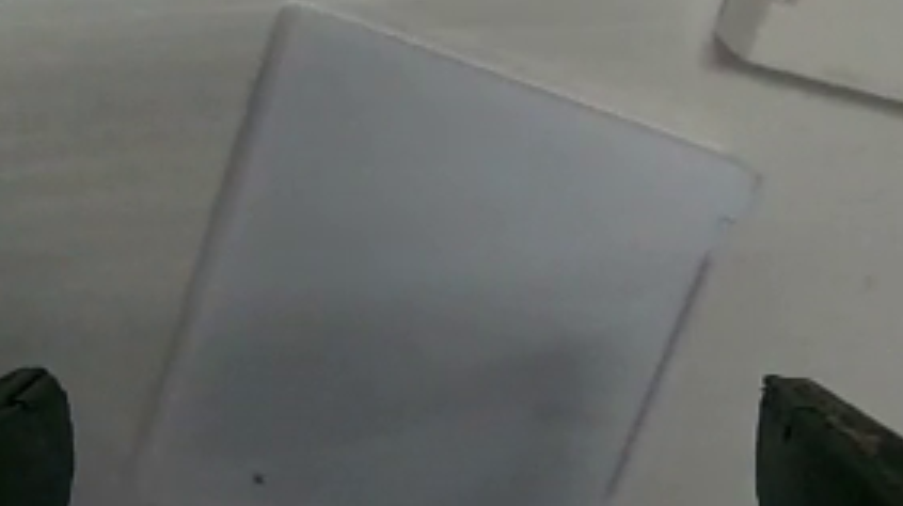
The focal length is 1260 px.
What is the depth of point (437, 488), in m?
0.206
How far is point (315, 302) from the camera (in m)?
0.191
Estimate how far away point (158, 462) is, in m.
0.193
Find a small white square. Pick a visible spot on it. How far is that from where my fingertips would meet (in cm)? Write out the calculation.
Where the fingertips would meet: at (407, 403), depth: about 14.9 cm
Small white square: at (453, 267), depth: about 19.5 cm
Ahead = object depth - fingertip depth = 19.5 - 14.9 = 4.6 cm
Right of the fingertips: about 0.5 cm
Down from the fingertips: about -1.6 cm
Total distance = sqrt(ahead^2 + right^2 + down^2) = sqrt(4.6^2 + 0.5^2 + (-1.6)^2) = 4.9 cm
